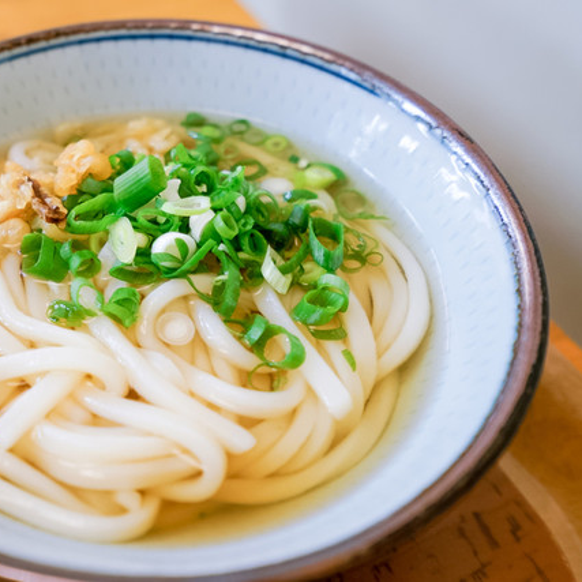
How far into the scene is the udon noodle at <173, 349>, counting from the camera?
The udon noodle at <173, 349> lies at roughly 22 centimetres from the camera.
What is the distance between the udon noodle at <173, 349> and the green onion garnish at <214, 235>, measured point to point?
The 3D distance between the udon noodle at <173, 349> and the green onion garnish at <214, 235> comes to 3 centimetres.
How much farther than the green onion garnish at <214, 235> is pixel <296, 81> from the camera?
The offset in depth of pixel <296, 81> relative to the green onion garnish at <214, 235> is 3 centimetres.
am i right that pixel <97, 71> is further from camera than pixel <36, 338>
Write 1 for yes and 0 for no.
1
How far from the camera would you say pixel <186, 315> is?
The range from the camera to pixel <186, 315> is 22 centimetres.
